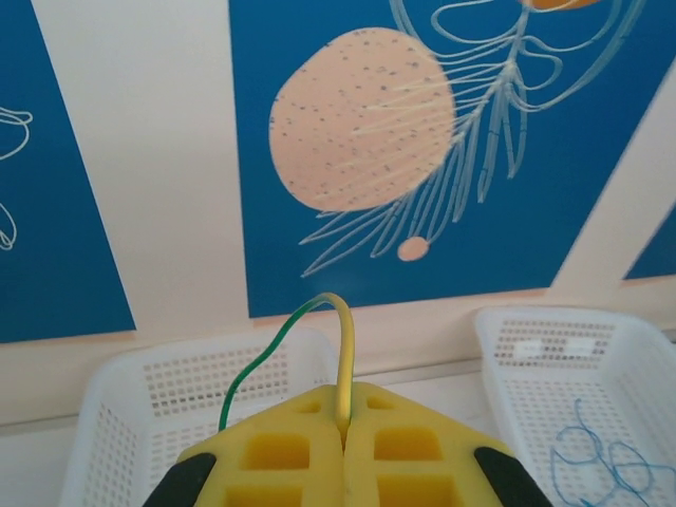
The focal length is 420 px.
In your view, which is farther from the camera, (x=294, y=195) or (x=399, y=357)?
(x=399, y=357)

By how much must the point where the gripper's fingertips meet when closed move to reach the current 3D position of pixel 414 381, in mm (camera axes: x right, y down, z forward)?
(107, 149, 497)

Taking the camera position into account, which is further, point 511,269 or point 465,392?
point 465,392

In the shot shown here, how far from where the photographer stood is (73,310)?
16.69 inches

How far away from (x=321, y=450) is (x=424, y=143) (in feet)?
1.195

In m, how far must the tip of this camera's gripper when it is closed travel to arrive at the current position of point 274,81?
0.295

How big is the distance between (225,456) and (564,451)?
58.9cm

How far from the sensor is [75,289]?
409 millimetres

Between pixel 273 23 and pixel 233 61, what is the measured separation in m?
0.040

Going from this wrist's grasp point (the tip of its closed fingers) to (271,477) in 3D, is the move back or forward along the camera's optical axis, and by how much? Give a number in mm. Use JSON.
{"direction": "back", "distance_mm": 34}

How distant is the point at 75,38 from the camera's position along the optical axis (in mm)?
282

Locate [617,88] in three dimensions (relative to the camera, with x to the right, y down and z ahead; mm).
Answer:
(273, -161, 402)

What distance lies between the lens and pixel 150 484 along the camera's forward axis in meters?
0.447

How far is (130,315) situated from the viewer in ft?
1.460

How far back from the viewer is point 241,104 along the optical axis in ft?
1.095

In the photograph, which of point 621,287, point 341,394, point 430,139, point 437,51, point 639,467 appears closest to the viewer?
point 341,394

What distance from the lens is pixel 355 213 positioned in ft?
1.404

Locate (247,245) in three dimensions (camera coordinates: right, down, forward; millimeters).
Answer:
(-93, -7, 423)

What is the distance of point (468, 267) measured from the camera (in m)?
0.517

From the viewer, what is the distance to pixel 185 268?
424mm

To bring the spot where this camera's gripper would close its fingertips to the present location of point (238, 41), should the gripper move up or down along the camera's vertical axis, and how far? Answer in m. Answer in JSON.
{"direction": "up", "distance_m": 0.191}

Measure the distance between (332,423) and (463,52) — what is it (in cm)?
35.4

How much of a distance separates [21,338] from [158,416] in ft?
0.562

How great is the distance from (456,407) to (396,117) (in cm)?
39.7

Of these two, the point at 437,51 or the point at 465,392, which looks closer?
the point at 437,51

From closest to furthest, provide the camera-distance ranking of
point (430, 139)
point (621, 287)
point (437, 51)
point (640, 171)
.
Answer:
point (437, 51), point (430, 139), point (640, 171), point (621, 287)

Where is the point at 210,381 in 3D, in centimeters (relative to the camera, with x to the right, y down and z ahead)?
(-15.4, 15.6, 49.9)
